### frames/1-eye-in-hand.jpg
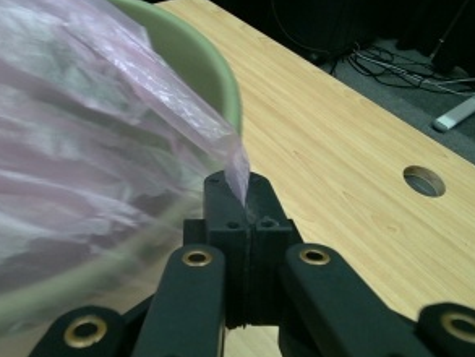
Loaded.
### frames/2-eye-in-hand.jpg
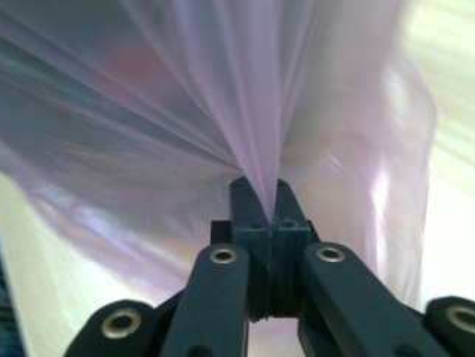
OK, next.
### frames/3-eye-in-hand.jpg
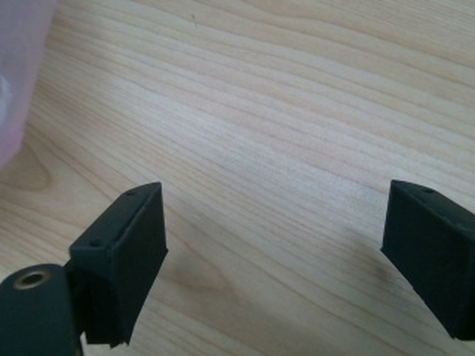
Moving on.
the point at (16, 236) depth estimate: 4.6 in
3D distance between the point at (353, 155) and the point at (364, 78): 1.6 in
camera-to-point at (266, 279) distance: 4.2 in
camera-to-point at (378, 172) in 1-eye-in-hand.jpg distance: 17.2 in
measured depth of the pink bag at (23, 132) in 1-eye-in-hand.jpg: 6.4 in
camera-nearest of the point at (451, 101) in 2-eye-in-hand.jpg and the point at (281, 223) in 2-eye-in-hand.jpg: the point at (281, 223) in 2-eye-in-hand.jpg
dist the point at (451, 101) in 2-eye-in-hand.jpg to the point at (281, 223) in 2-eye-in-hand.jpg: 7.1 in
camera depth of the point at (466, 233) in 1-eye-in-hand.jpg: 15.7 in
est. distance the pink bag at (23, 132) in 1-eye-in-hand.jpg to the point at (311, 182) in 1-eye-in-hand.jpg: 12.2 in
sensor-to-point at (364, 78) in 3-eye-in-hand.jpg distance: 5.5 in
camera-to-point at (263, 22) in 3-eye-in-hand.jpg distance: 6.1 in
